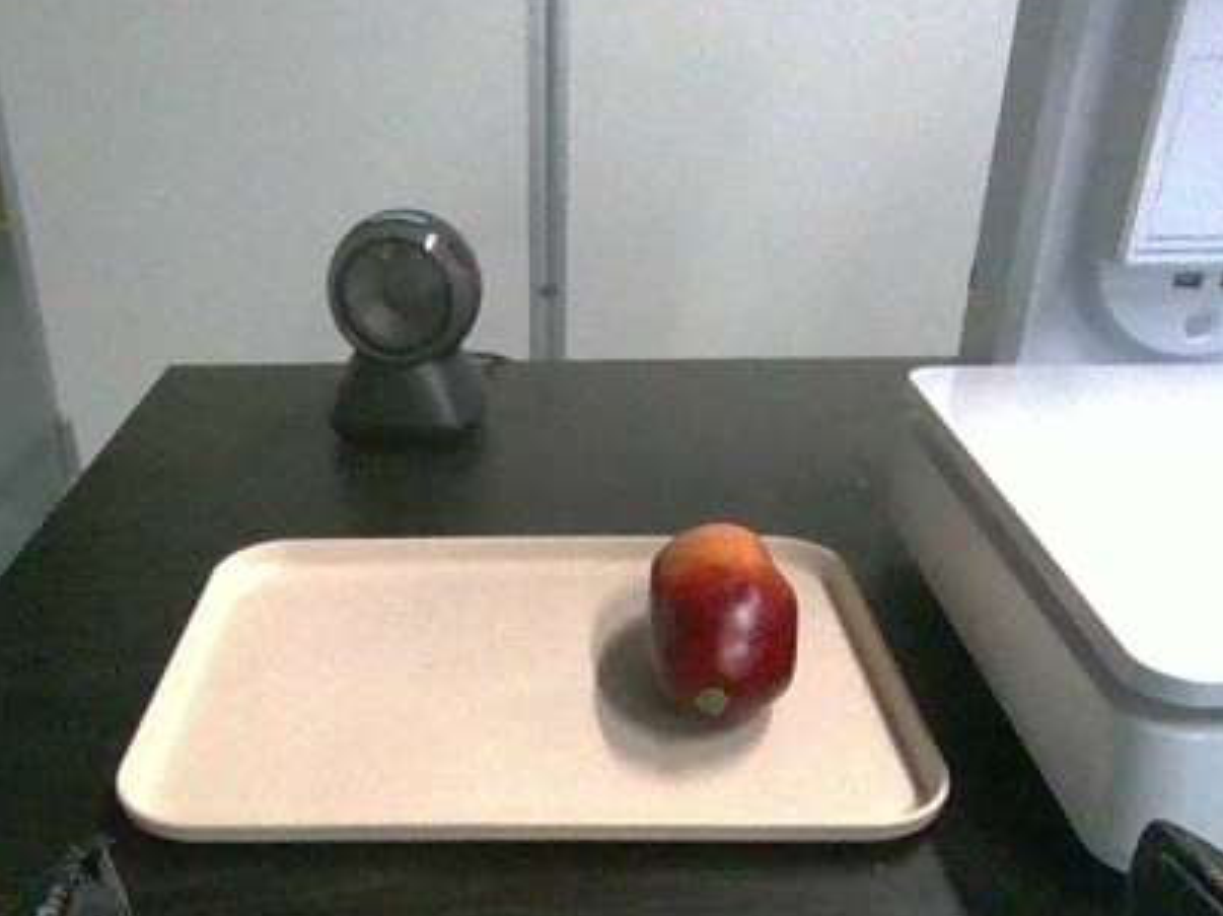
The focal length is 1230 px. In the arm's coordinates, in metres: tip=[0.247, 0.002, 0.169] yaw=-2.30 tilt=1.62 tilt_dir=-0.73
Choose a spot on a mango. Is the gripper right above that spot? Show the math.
Mango: pixel (725, 619)
Spot straight below the gripper: below the image
Error right in the image ≈ 0.072 m
Error up in the image ≈ 0.330 m
Image right, in the arm's axes = (cos(yaw), sin(yaw)) = (cos(-2.30), sin(-2.30)) = (-0.666, -0.746)
Image up, in the arm's axes = (-sin(yaw), cos(yaw)) = (0.746, -0.666)
Move = error right · image right + error up · image up = 0.072 · (-0.666, -0.746) + 0.330 · (0.746, -0.666) = (0.198, -0.273) m
New position = tip + move = (0.247, 0.002) + (0.198, -0.273) = (0.445, -0.271) m
Distance to move = √(0.198² + (-0.273)²) = 0.337 m
Lined up (within 0.02 m)? 0.337 ≥ 0.02, so no
